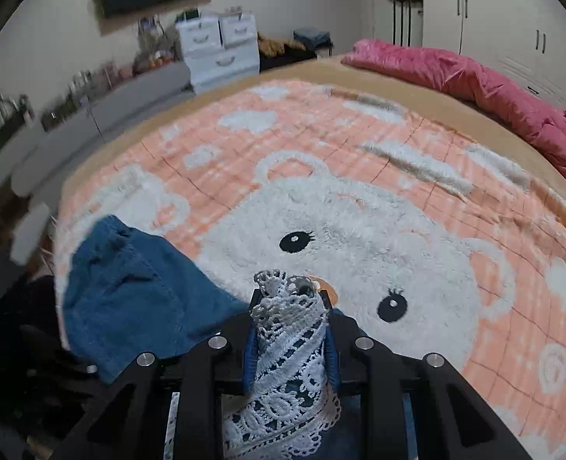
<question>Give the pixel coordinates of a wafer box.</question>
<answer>no wafer box visible</answer>
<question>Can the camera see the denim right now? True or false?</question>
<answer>true</answer>
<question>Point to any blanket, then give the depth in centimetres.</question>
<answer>(370, 215), 25.5 centimetres</answer>
